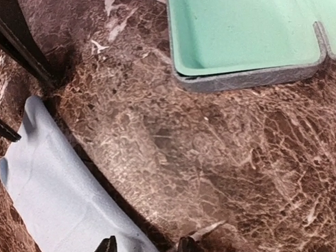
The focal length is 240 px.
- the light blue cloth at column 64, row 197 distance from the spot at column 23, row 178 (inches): 1.8
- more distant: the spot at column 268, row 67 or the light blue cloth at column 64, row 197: light blue cloth at column 64, row 197
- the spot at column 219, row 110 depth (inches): 4.2
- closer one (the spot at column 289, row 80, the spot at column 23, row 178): spot at column 289, row 80
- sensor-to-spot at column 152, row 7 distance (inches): 5.3
